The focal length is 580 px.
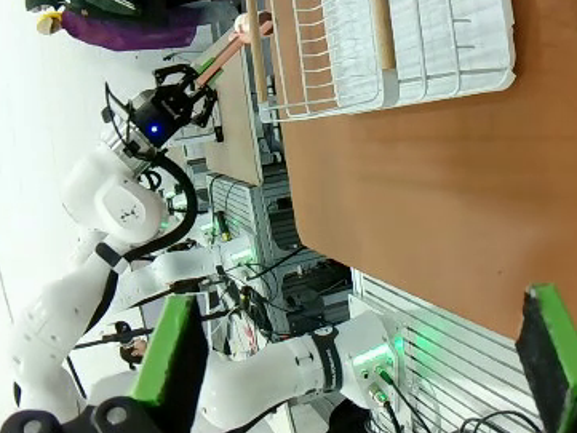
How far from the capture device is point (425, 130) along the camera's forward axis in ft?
2.246

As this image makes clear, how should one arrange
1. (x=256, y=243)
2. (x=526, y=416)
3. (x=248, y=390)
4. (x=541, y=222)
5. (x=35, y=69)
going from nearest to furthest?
(x=541, y=222)
(x=526, y=416)
(x=248, y=390)
(x=256, y=243)
(x=35, y=69)

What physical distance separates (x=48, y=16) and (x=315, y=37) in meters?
2.348

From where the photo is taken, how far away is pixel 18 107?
3.229m

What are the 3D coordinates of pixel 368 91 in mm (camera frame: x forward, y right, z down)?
(804, 112, -177)

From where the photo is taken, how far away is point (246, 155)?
7.039 feet

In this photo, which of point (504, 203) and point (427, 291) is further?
point (427, 291)

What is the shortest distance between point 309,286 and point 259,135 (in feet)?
2.479

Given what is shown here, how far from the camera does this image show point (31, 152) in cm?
327.9

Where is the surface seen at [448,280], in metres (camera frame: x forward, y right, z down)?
(0.701, 0.197, 0.082)

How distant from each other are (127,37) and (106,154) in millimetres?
2360

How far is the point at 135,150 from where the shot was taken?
0.940 metres

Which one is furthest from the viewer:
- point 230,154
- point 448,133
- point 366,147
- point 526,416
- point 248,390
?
point 230,154

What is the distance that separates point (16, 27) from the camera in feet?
10.433

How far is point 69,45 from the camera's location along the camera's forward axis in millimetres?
3298

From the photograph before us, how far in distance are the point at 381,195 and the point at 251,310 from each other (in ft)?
5.287

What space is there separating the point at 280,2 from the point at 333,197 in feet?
1.353

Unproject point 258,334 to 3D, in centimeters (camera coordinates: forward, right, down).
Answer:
(234.9, -13.1, 48.5)

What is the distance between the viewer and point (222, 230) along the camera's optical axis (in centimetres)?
266.4

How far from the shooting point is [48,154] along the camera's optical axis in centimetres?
331.5

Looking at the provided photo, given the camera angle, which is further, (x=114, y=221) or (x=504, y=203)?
(x=114, y=221)

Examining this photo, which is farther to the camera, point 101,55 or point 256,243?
point 101,55

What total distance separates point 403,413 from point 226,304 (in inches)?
67.97
